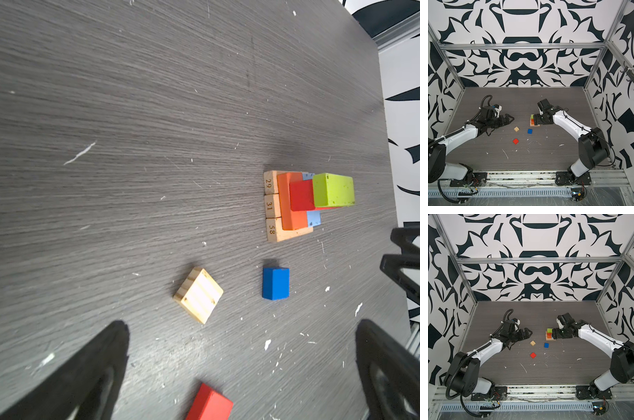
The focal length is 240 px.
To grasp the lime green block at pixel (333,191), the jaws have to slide right.
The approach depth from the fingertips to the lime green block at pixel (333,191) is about 143 millimeters.
